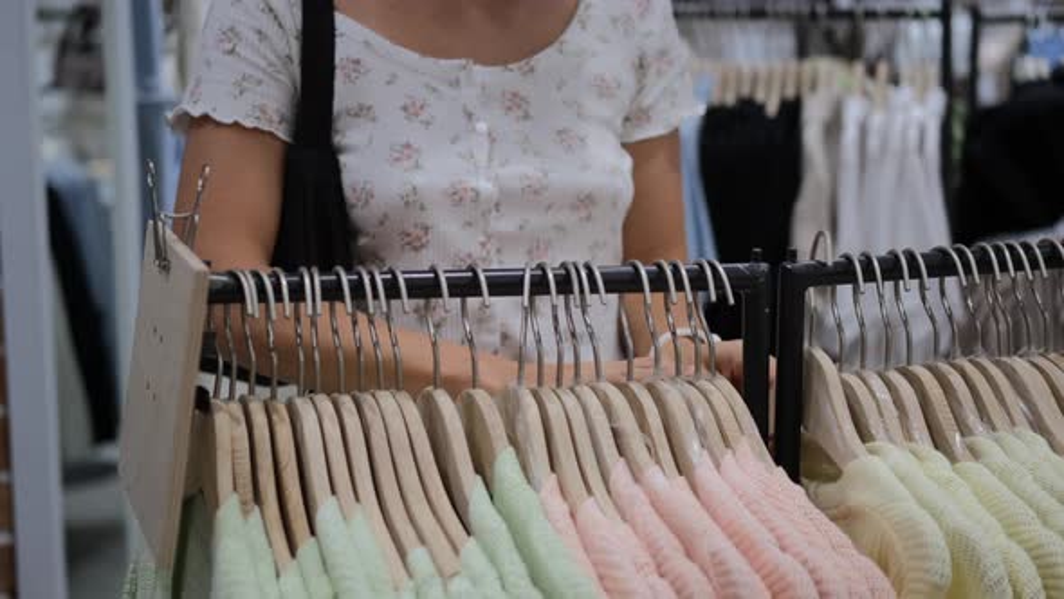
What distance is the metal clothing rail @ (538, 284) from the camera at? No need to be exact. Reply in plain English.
6 feet or so.

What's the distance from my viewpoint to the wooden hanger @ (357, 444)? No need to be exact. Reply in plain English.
The camera is 6 feet from the wooden hanger @ (357, 444).

